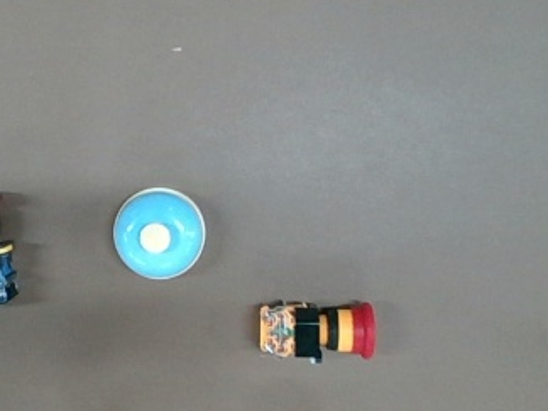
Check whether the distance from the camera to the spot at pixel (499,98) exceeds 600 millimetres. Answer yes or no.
No
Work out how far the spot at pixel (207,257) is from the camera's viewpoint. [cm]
Its depth is about 46.3 centimetres.
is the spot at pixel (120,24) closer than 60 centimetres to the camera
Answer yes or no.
Yes
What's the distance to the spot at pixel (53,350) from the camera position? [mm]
I'd estimate 458 millimetres.
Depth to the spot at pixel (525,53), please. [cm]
I'd estimate 47.2 centimetres.
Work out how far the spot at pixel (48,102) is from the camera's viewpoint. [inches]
About 17.6 inches.
